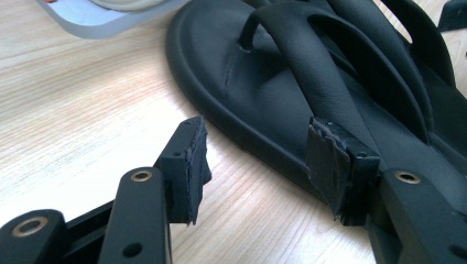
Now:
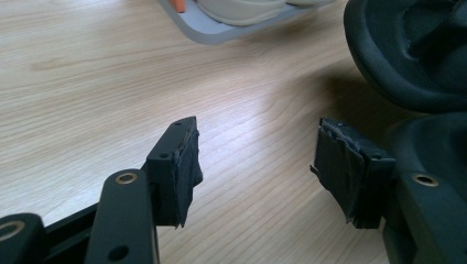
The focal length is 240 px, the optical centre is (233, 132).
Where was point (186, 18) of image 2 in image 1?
[60, 8]
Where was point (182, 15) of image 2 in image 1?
[53, 6]
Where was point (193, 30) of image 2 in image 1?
[70, 23]
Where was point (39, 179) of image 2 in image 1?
out of view
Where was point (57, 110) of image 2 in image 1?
out of view
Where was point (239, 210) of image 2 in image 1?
hidden
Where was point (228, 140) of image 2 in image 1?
[124, 155]
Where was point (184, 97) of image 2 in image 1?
[63, 110]
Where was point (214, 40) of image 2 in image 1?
[103, 32]
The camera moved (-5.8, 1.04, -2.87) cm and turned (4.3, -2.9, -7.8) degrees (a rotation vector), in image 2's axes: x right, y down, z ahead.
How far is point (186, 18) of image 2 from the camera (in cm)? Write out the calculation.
In image 1: (60, 8)
Lens distortion: small
Without the rotation = (60, 8) rotated by (-4.3, 2.9, 7.8) degrees = (99, 14)
Shift in x = 99 - 186 = -87 px
Pixels from centre = 99 - 233 = -134 px
Depth = (focal length * move right - pixels from centre * move ahead) / shift = (240 * (-5.8) - (-134) * (-2.87)) / (-87) = (-1392 - 384.58) / (-87) = -1776.58 / (-87) = 20.4 cm
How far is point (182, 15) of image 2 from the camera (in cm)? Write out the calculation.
In image 1: (53, 6)
Lens distortion: small
Without the rotation = (53, 6) rotated by (-4.3, 2.9, 7.8) degrees = (94, 11)
Shift in x = 94 - 182 = -88 px
Pixels from centre = 94 - 233 = -139 px
Depth = (focal length * move right - pixels from centre * move ahead) / shift = (240 * (-5.8) - (-139) * (-2.87)) / (-88) = (-1392 - 398.93) / (-88) = -1790.93 / (-88) = 20.4 cm
